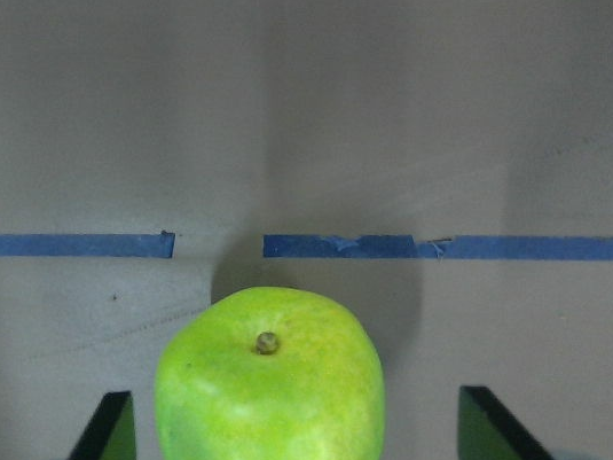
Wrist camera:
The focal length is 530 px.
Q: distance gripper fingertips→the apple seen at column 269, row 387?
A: 8 mm from the fingertips.
